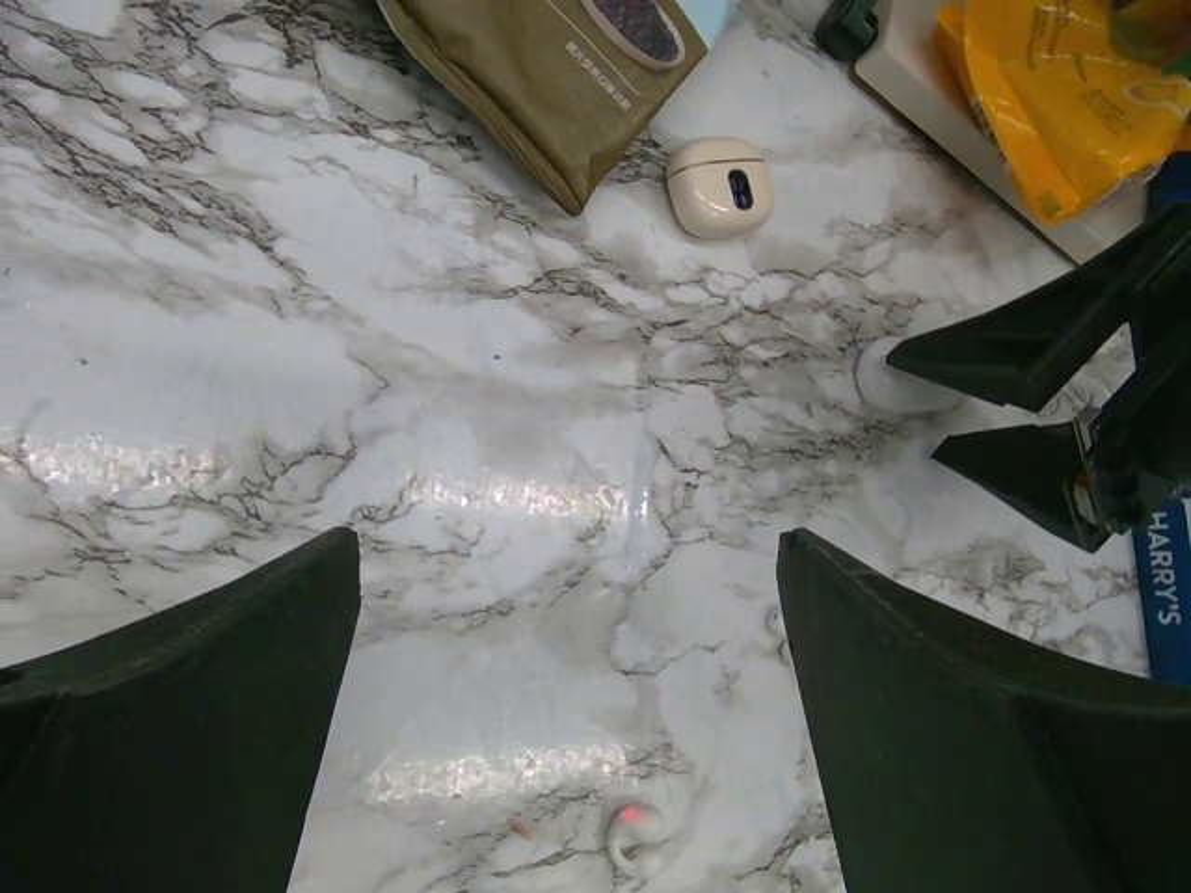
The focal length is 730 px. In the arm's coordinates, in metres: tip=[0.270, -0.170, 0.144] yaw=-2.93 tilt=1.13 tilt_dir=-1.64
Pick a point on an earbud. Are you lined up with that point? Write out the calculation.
Earbud: at (635, 832)
Spot straight below the gripper: (403, 564)
Offset right in the image: about 0.095 m
Offset up in the image: about -0.104 m
Image right, in the arm's axes = (cos(yaw), sin(yaw)) = (cos(-2.93), sin(-2.93)) = (-0.978, -0.210)
Image up, in the arm's axes = (-sin(yaw), cos(yaw)) = (0.210, -0.978)
Move = offset right * image right + offset up * image up = 0.095 * (-0.978, -0.210) + (-0.104) * (0.210, -0.978) = (-0.115, 0.082) m
New position = tip + move = (0.270, -0.170) + (-0.115, 0.082) = (0.155, -0.088) m
Distance to move = sqrt((-0.115)^2 + 0.082^2) = 0.141 m
Lined up (within 0.02 m)? 0.141 >= 0.02, so no
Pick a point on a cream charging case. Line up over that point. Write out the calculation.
Cream charging case: at (717, 177)
Spot straight below the gripper: (403, 564)
Offset right in the image: about 0.126 m
Offset up in the image: about 0.172 m
Image right, in the arm's axes = (cos(yaw), sin(yaw)) = (cos(-2.93), sin(-2.93)) = (-0.978, -0.210)
Image up, in the arm's axes = (-sin(yaw), cos(yaw)) = (0.210, -0.978)
Move = offset right * image right + offset up * image up = 0.126 * (-0.978, -0.210) + 0.172 * (0.210, -0.978) = (-0.087, -0.195) m
New position = tip + move = (0.270, -0.170) + (-0.087, -0.195) = (0.183, -0.365) m
Distance to move = sqrt((-0.087)^2 + (-0.195)^2) = 0.214 m
Lined up already (within 0.02 m)? 0.214 >= 0.02, so no
